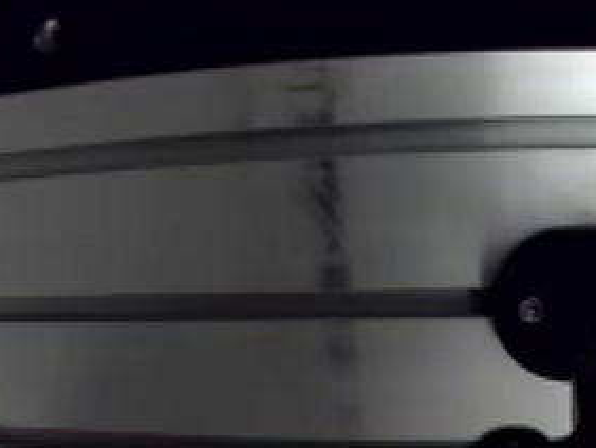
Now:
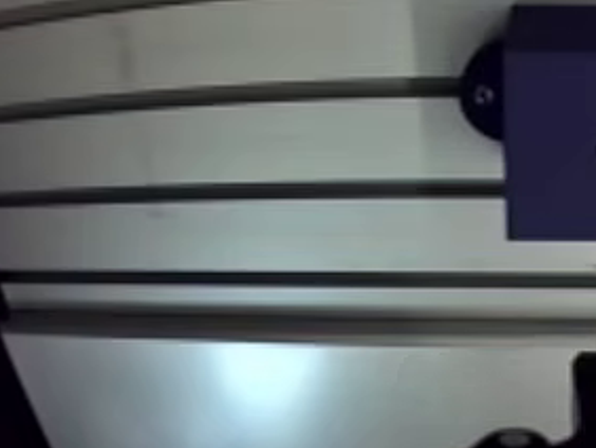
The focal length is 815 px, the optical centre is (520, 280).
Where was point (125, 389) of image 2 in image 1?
out of view
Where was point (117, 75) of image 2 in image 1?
out of view
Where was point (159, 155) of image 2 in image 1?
out of view
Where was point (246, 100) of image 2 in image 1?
out of view
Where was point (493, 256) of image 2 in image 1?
out of view
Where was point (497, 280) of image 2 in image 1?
out of view
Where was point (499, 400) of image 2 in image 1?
out of view
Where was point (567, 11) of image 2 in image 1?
out of view
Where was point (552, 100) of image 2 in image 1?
out of view
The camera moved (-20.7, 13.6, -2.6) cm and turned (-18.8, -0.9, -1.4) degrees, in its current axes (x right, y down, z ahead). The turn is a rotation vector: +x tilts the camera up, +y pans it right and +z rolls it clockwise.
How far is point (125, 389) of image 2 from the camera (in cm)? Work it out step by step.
Match in image 1: out of view, so can't triangulate
Depth ≈ 43.3 cm
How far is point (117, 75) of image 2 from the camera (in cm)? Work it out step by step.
Match in image 1: out of view, so can't triangulate
Depth ≈ 34.1 cm
